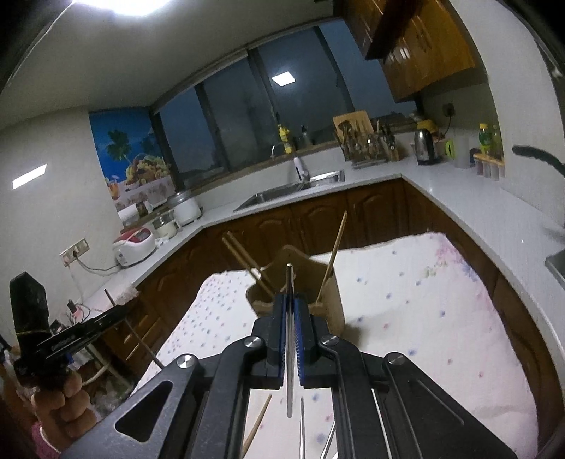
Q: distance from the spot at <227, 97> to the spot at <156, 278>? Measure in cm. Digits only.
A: 178
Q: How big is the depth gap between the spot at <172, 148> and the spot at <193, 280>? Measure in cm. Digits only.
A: 70
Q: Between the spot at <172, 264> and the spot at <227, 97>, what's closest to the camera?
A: spot at <172, 264>
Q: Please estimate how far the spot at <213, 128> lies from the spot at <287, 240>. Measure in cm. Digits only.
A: 146
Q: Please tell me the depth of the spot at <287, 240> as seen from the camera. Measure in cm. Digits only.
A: 147
